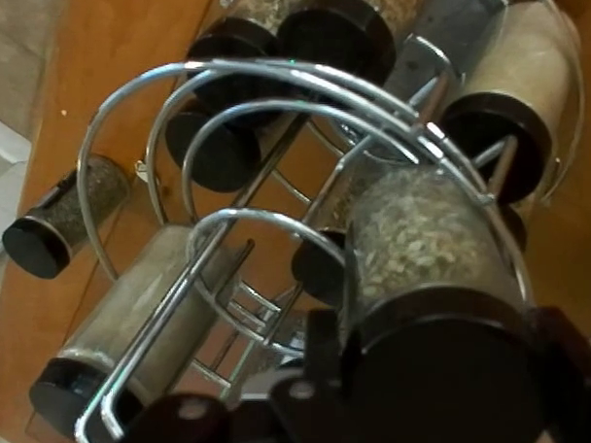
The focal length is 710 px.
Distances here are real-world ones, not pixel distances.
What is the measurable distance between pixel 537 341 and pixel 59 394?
159 millimetres

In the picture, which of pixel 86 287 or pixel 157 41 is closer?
pixel 157 41

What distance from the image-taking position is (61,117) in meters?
0.53

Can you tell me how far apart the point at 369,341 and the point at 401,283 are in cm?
1.9

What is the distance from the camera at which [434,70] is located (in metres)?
0.35

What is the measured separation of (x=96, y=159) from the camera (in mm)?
532

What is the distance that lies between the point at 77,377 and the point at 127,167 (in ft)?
1.04

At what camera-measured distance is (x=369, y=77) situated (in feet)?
0.90

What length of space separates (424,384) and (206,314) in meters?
0.14

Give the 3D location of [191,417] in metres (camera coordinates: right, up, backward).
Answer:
(-0.017, -0.032, -0.114)

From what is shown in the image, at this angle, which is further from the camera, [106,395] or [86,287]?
[86,287]

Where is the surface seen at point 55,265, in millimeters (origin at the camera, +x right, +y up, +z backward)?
(-162, -30, -485)

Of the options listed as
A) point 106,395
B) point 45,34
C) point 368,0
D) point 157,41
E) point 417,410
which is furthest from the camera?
point 45,34

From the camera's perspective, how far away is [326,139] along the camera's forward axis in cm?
41.9

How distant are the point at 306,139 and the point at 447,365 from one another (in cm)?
30.3

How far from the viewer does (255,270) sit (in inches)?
21.53

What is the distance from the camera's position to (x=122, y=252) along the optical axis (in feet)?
2.02

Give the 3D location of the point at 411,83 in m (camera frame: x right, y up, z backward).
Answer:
(0.057, 0.068, -0.355)

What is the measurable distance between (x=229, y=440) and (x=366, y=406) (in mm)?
48

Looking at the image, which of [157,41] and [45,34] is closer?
[157,41]

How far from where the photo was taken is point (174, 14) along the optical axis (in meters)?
0.42

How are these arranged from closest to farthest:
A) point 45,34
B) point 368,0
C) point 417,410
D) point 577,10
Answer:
point 417,410, point 368,0, point 577,10, point 45,34

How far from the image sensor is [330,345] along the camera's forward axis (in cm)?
14.5
